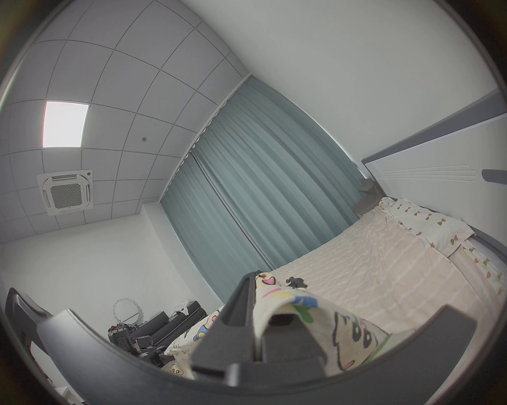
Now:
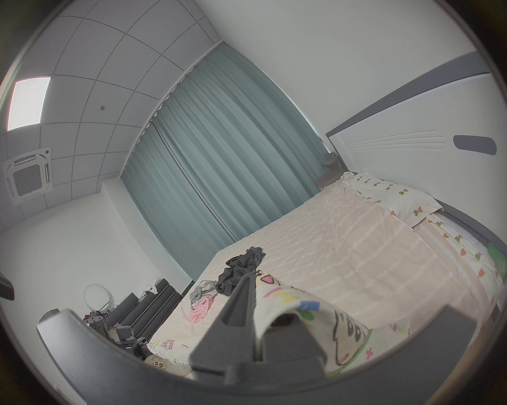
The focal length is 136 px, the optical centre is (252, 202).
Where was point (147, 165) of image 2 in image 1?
[186, 193]
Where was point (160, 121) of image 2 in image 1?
[199, 152]
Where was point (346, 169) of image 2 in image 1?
[384, 194]
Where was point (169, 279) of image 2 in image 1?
[201, 302]
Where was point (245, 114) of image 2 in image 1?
[280, 145]
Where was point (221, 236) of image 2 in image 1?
[257, 264]
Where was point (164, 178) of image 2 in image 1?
[203, 206]
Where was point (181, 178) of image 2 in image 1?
[219, 206]
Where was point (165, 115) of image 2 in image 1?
[203, 147]
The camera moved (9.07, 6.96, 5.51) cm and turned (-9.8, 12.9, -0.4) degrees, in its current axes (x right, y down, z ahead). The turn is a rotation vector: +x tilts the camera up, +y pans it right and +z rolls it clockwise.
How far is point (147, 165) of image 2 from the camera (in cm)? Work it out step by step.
Same point in image 1: (186, 193)
Lens distortion: too large to triangulate
Depth ≈ 204.3 cm
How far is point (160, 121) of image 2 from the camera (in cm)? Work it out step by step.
Same point in image 1: (199, 152)
Lens distortion: too large to triangulate
Depth ≈ 177.5 cm
